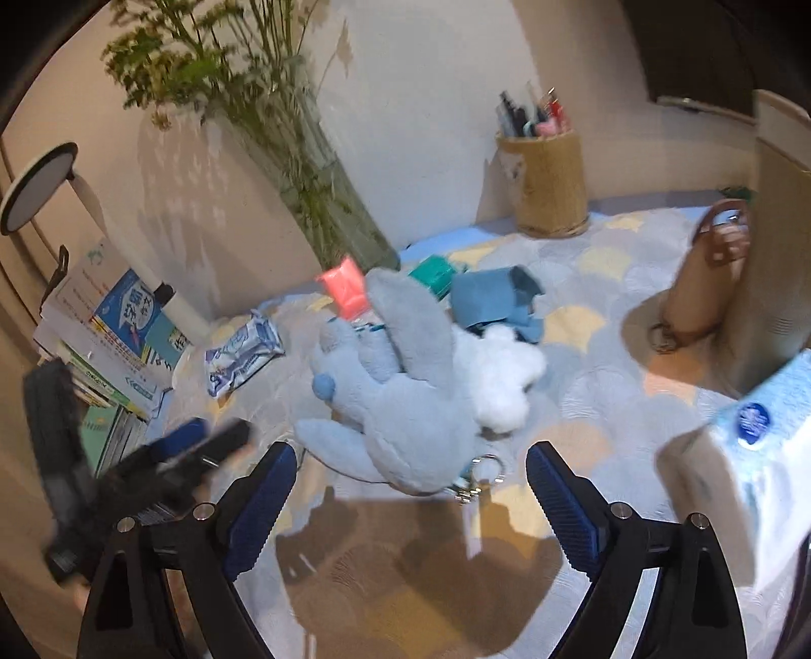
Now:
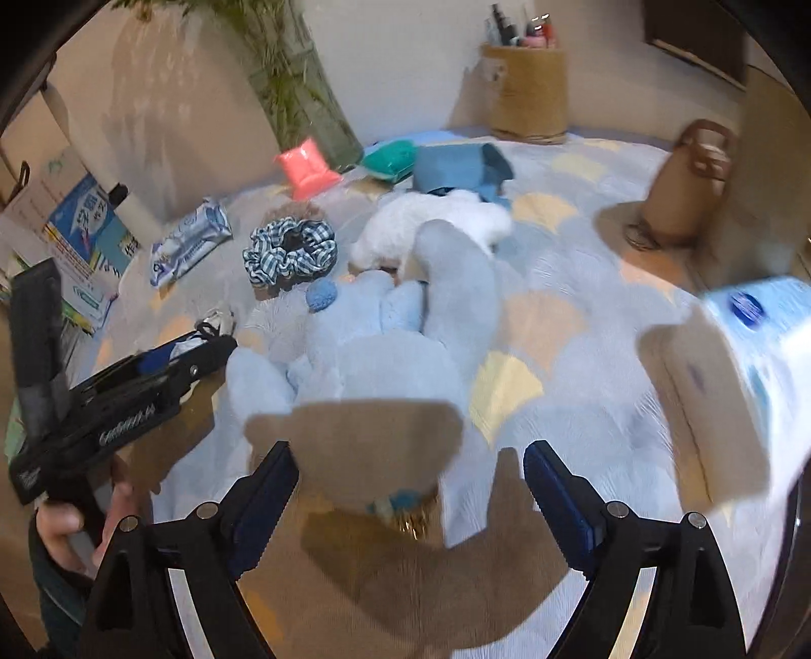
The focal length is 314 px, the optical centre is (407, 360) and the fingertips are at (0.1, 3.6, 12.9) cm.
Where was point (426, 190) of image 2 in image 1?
[464, 325]
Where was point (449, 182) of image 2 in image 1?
[485, 316]
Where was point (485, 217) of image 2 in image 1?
[520, 365]
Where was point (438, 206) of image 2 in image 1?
[478, 356]
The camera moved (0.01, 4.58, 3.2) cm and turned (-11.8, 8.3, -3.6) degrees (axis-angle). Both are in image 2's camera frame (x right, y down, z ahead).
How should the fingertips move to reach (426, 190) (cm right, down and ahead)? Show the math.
Same point in image 1: (464, 325)
Lens distortion: too large to triangulate
Estimated depth ≈ 19.3 cm
Right of the camera ≈ 1.3 cm
Down from the camera ≈ -11.7 cm
Offset = (right, down, depth) - fingertips = (1.3, -11.7, 19.3) - (0.1, 3.6, 12.9) = (1.2, -15.3, 6.4) cm
Between the fingers? no
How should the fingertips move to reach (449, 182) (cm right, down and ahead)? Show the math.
Same point in image 1: (485, 316)
Lens distortion: too large to triangulate
Estimated depth ≈ 18.7 cm
Right of the camera ≈ 2.8 cm
Down from the camera ≈ -12.1 cm
Offset = (right, down, depth) - fingertips = (2.8, -12.1, 18.7) - (0.1, 3.6, 12.9) = (2.7, -15.7, 5.8) cm
Between the fingers? no
